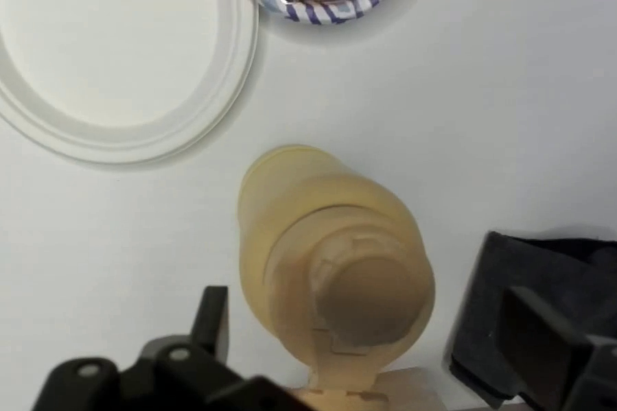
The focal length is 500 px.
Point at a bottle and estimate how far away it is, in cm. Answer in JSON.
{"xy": [335, 268], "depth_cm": 18.0}
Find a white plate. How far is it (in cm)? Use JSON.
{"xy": [109, 76], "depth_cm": 39.3}
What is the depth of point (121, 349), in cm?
45.7
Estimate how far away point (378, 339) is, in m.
0.18
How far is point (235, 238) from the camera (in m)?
0.43
